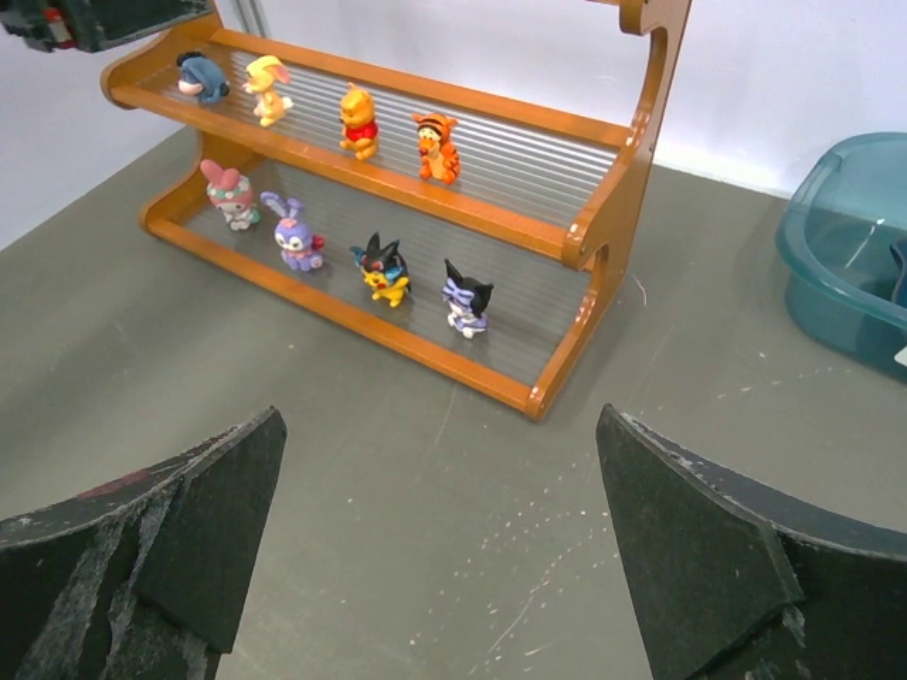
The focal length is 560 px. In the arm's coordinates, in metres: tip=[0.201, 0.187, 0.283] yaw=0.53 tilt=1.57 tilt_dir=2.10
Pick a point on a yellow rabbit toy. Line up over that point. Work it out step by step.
Yellow rabbit toy: pixel (265, 70)
Spot straight below the gripper: (474, 645)
Gap right in the picture ~ -0.153 m
Gap up in the picture ~ 0.379 m
Picture right, in the arm's axes = (cos(yaw), sin(yaw)) = (cos(0.53), sin(0.53)) = (0.863, 0.506)
Picture up, in the arm's axes = (-sin(yaw), cos(yaw)) = (-0.506, 0.863)
Move = gap right * picture right + gap up * picture up = -0.153 * (0.863, 0.506) + 0.379 * (-0.506, 0.863) = (-0.324, 0.250) m
New position = tip + move = (0.201, 0.187) + (-0.324, 0.250) = (-0.123, 0.437) m
Length of the move = sqrt((-0.324)**2 + 0.250**2) = 0.409 m
Lined up already (within 0.02 m)? 0.409 >= 0.02, so no
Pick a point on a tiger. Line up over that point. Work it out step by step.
Tiger: pixel (440, 155)
Spot straight below the gripper: (474, 645)
Gap right in the picture ~ -0.011 m
Gap up in the picture ~ 0.273 m
Picture right, in the arm's axes = (cos(yaw), sin(yaw)) = (cos(0.53), sin(0.53)) = (0.863, 0.506)
Picture up, in the arm's axes = (-sin(yaw), cos(yaw)) = (-0.506, 0.863)
Move = gap right * picture right + gap up * picture up = -0.011 * (0.863, 0.506) + 0.273 * (-0.506, 0.863) = (-0.148, 0.230) m
New position = tip + move = (0.201, 0.187) + (-0.148, 0.230) = (0.053, 0.417) m
Length of the move = sqrt((-0.148)**2 + 0.230**2) = 0.274 m
Lined up already (within 0.02 m)? 0.274 >= 0.02, so no
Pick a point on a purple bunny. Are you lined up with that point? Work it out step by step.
Purple bunny: pixel (301, 247)
Spot straight below the gripper: (474, 645)
Gap right in the picture ~ -0.154 m
Gap up in the picture ~ 0.330 m
Picture right, in the arm's axes = (cos(yaw), sin(yaw)) = (cos(0.53), sin(0.53)) = (0.863, 0.506)
Picture up, in the arm's axes = (-sin(yaw), cos(yaw)) = (-0.506, 0.863)
Move = gap right * picture right + gap up * picture up = -0.154 * (0.863, 0.506) + 0.330 * (-0.506, 0.863) = (-0.300, 0.207) m
New position = tip + move = (0.201, 0.187) + (-0.300, 0.207) = (-0.099, 0.394) m
Length of the move = sqrt((-0.300)**2 + 0.207**2) = 0.364 m
Lined up (within 0.02 m)? 0.364 >= 0.02, so no
